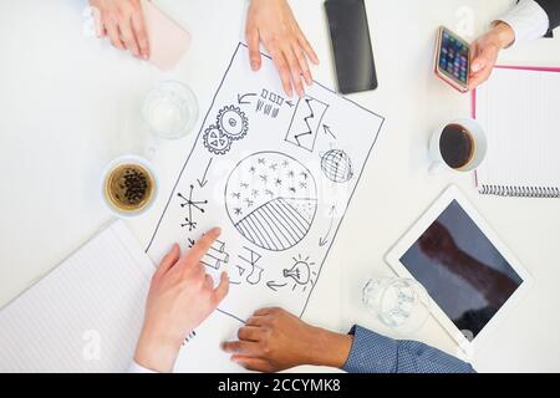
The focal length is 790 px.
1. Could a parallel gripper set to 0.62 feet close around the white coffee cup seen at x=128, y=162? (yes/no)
yes
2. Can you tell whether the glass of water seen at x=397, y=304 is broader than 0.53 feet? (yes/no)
no
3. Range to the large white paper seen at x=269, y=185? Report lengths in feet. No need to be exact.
4 feet
